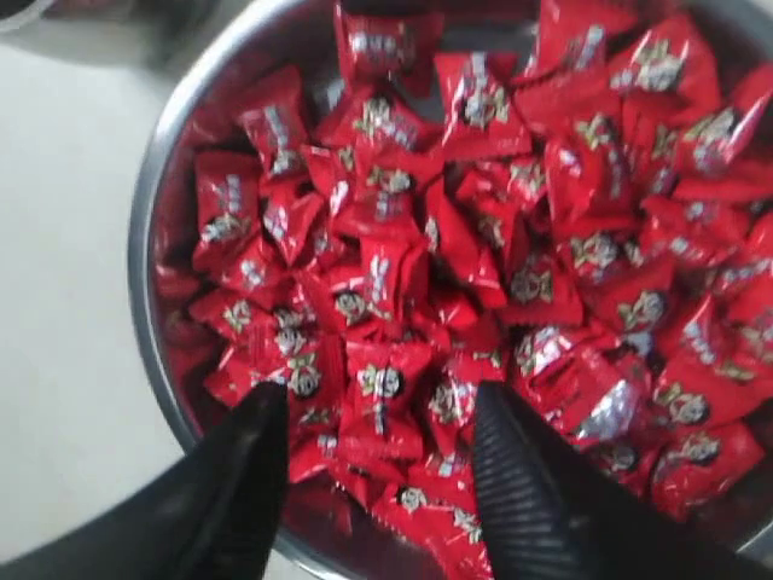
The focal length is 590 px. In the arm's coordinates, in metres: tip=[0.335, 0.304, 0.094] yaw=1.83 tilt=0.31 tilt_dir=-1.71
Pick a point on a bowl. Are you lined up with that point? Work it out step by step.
Bowl: pixel (274, 33)
Spot straight below the gripper: (440, 321)
Offset right in the picture: about -0.059 m
Offset up in the picture: about 0.085 m
Picture right, in the arm's axes = (cos(yaw), sin(yaw)) = (cos(1.83), sin(1.83)) = (-0.256, 0.967)
Picture up, in the arm's axes = (-sin(yaw), cos(yaw)) = (-0.967, -0.256)
Move = offset right * picture right + offset up * picture up = -0.059 * (-0.256, 0.967) + 0.085 * (-0.967, -0.256) = (-0.067, -0.079) m
Target = tip + move = (0.335, 0.304) + (-0.067, -0.079) = (0.268, 0.225) m
Distance to move = sqrt((-0.067)^2 + (-0.079)^2) = 0.104 m
Lined up (within 0.02 m)? 0.104 >= 0.02, so no
